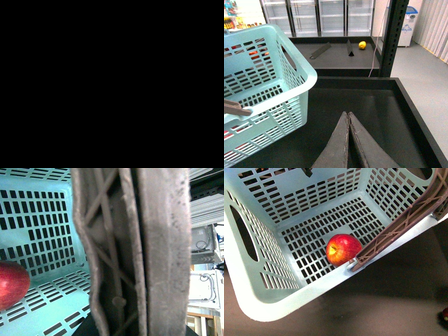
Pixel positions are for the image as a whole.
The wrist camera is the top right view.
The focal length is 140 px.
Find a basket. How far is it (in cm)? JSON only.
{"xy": [276, 87], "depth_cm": 47.4}
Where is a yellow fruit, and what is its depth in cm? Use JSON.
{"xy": [362, 45], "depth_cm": 129.7}
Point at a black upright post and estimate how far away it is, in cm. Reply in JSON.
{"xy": [393, 34], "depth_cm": 65.0}
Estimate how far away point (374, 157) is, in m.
0.061
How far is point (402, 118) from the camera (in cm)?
61.8
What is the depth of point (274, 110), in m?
0.242
